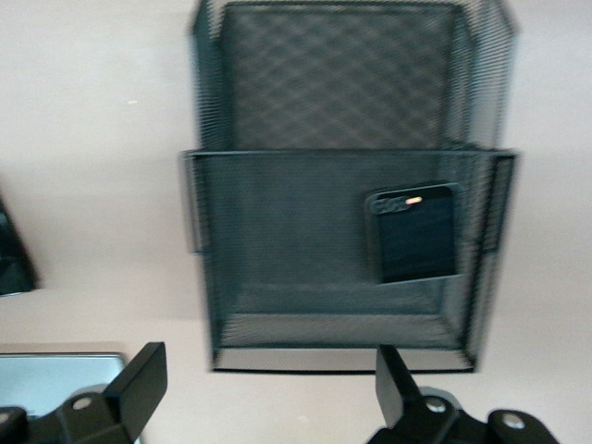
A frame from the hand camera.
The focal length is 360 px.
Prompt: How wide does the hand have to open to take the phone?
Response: About 7 centimetres.

